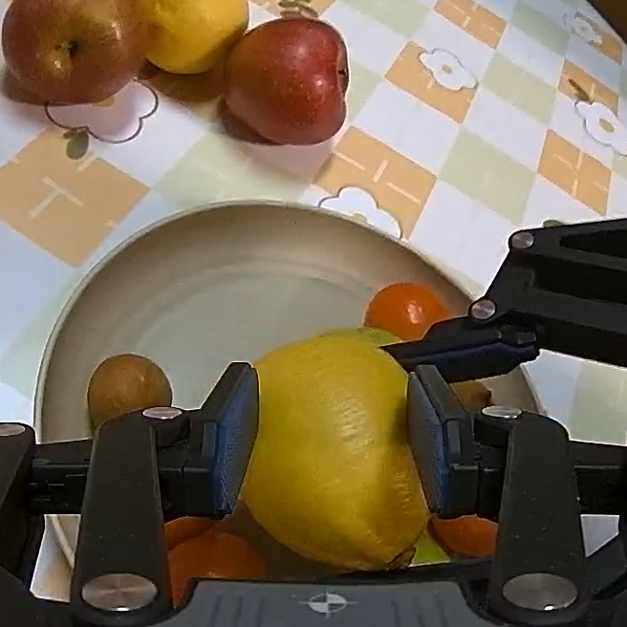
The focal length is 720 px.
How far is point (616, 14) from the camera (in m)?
0.96
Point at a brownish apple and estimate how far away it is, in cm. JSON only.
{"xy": [75, 31], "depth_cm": 27.8}
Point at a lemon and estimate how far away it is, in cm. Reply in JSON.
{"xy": [197, 9], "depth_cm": 32.1}
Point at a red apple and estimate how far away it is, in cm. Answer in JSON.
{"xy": [287, 69], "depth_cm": 31.4}
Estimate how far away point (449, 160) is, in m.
0.40
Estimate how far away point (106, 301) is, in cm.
24.0
